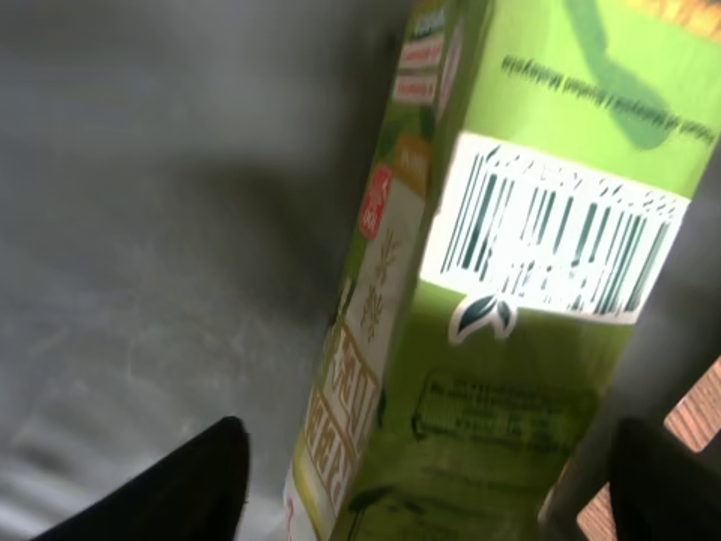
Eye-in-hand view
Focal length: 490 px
- For alignment with the barcode, what lateral step should the arm take? Reply in plain English.
- About 1.8 cm to the right.
- What is the up/down distance the TCP must travel in the tool frame to align with the barcode? Reply in plain English.
- Offset is 4.9 cm up.
